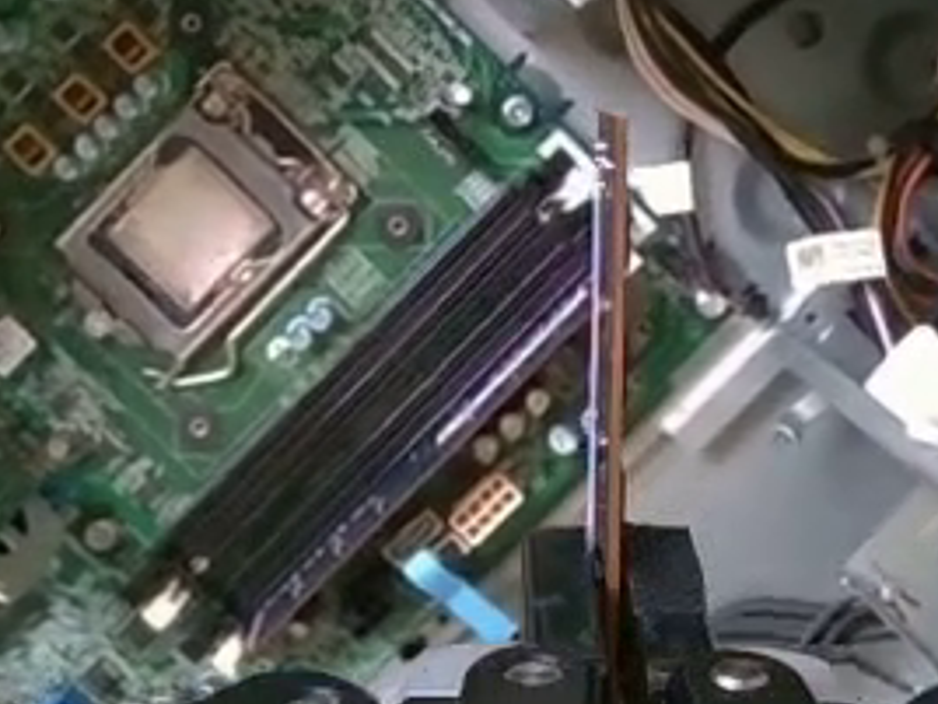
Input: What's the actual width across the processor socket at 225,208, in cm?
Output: About 6.7 centimetres
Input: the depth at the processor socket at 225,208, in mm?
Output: About 359 millimetres
